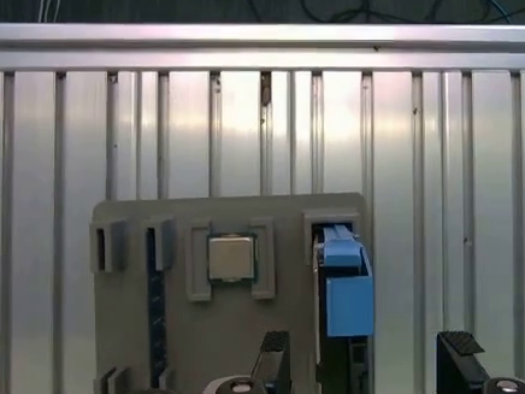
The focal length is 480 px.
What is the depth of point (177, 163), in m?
0.370
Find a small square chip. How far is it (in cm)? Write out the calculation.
Position in the image: (231, 257)
Edges: (231, 234), (231, 282)
Size in the image = 282 - 234 = 48 px
True size ≈ 3.5 cm
Depth = focal length * true size / size in the image = 480 * 3.5 / 48 = 35.0 cm
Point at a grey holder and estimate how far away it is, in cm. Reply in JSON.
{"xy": [190, 352], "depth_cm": 35.8}
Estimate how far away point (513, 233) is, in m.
0.380
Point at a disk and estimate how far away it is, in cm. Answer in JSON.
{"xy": [343, 292], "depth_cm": 21.3}
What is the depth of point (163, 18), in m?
1.210
